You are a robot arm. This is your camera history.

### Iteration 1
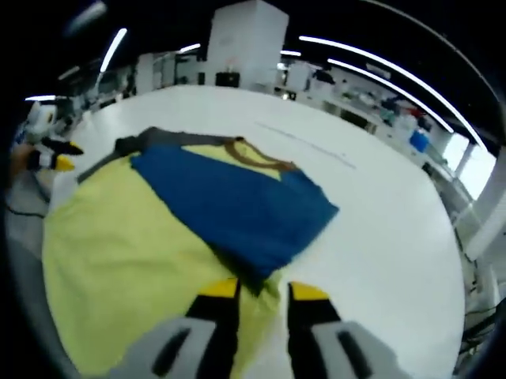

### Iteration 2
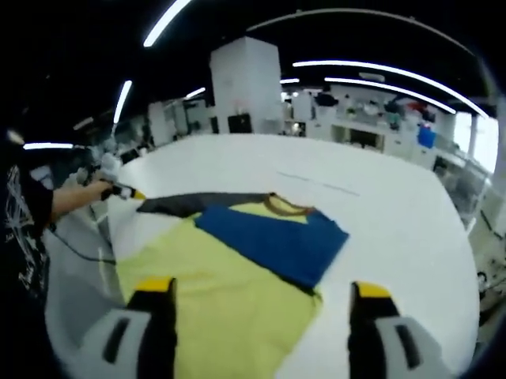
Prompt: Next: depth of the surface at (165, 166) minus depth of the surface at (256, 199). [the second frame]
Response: 39.8 centimeters

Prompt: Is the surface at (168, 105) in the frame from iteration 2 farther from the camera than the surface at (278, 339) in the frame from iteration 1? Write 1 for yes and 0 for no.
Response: 1

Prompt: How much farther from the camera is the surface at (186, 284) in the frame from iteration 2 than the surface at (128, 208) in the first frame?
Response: 8.1 centimeters

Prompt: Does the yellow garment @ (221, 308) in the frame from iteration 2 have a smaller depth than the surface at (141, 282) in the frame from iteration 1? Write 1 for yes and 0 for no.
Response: 0

